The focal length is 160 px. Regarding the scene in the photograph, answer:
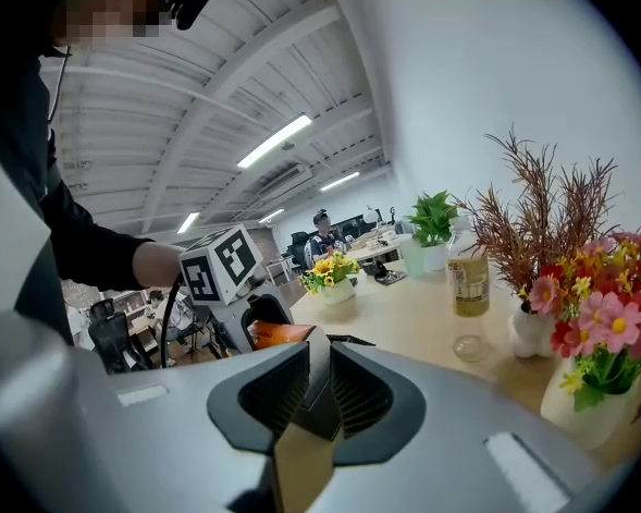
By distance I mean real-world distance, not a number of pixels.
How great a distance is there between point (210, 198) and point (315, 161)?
112.38 inches

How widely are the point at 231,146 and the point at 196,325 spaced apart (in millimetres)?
2966

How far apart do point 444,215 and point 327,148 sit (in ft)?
12.866

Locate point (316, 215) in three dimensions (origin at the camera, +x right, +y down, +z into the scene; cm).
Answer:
(-5.7, -53.4, 208.8)

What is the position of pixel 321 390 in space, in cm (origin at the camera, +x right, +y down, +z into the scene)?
(0.1, 15.1, 15.4)

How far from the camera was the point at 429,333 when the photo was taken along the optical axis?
0.277 m

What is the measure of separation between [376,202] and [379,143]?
1.700 meters

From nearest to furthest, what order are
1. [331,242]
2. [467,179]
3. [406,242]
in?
[406,242]
[467,179]
[331,242]

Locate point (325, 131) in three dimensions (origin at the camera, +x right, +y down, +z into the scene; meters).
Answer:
(0.085, -2.092, 2.384)

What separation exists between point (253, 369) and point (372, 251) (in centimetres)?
144.1

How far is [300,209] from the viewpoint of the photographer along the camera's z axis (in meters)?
5.197

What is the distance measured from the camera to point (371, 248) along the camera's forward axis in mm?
1471

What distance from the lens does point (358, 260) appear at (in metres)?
1.381

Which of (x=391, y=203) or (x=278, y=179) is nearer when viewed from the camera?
(x=278, y=179)

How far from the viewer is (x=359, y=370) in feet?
0.232

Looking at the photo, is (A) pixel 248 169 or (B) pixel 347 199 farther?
(B) pixel 347 199

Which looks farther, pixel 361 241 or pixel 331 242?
pixel 331 242

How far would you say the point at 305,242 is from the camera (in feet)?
8.344

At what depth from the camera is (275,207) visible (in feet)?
17.409

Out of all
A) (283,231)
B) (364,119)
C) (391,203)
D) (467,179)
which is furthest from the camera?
(283,231)

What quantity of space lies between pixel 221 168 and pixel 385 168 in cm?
431.6

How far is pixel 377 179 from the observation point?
15.149 ft

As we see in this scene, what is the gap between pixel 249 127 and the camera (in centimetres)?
206.8
